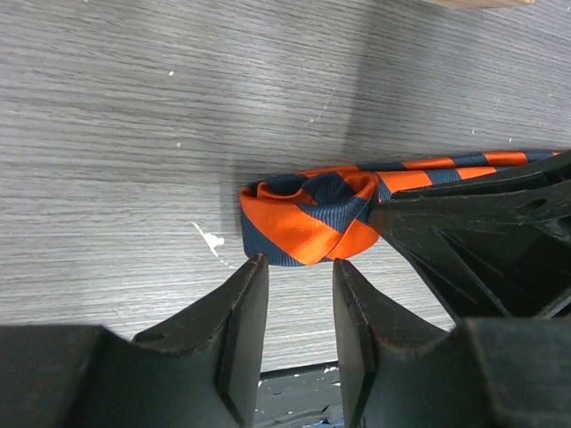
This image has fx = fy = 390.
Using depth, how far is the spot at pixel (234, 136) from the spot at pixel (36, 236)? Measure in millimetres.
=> About 96 mm.
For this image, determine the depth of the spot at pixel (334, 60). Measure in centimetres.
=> About 18.1 cm.
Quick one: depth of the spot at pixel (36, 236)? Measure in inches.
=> About 6.7 in.
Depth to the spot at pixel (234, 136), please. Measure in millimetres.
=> About 181 mm.
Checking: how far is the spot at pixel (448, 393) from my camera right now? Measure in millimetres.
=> About 42 mm.
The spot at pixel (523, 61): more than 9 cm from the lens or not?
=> Yep.
